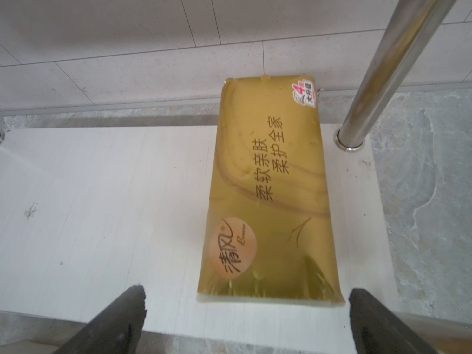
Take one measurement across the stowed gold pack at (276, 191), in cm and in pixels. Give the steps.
Physical size ~ 14.4 cm
Opposite edges: (270, 298), (283, 76)
Size in the image = sqrt((283 - 270)**2 + (298 - 76)**2) = 222 px
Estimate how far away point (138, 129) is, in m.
0.27
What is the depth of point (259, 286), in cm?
11.6
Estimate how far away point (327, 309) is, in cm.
17.0
